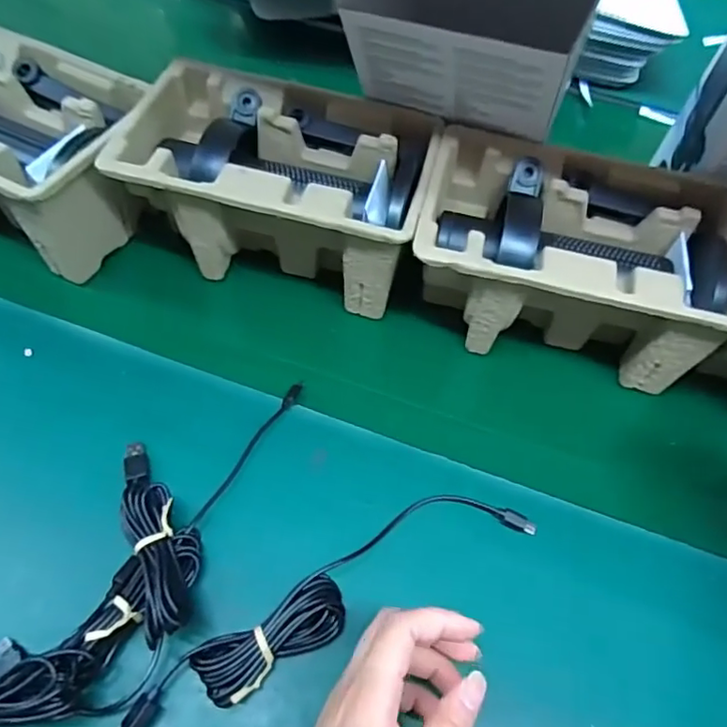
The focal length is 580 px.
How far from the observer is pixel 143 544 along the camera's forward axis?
33.2cm

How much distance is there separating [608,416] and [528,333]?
3.63 inches

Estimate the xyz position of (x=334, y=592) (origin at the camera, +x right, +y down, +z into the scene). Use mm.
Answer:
(-17, 136, 345)

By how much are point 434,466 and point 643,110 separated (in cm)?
52.2

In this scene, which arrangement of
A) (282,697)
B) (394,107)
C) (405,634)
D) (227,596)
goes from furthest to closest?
(394,107)
(227,596)
(282,697)
(405,634)

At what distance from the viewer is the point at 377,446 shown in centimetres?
41.4

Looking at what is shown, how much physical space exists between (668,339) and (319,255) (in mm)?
269

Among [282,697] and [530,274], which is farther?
[530,274]

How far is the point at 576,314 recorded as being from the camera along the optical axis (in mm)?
442

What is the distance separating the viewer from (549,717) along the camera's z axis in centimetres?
32.8

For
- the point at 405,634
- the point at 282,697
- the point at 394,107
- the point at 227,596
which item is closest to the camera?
the point at 405,634

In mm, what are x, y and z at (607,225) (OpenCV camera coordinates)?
(188, -106, 445)

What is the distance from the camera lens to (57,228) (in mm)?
434

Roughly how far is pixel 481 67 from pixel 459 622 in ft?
1.109

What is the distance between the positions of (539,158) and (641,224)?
9.2 cm

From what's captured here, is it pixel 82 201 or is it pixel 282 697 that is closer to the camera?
pixel 282 697

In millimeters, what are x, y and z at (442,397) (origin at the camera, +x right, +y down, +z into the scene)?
(68, 29, 502)

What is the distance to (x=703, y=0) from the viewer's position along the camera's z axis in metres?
0.672

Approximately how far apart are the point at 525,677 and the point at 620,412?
21.9 cm

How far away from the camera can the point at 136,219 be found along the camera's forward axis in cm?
51.7

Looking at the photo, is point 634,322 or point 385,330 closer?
point 634,322

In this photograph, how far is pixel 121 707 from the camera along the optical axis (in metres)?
0.313

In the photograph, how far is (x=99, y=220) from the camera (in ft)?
1.527
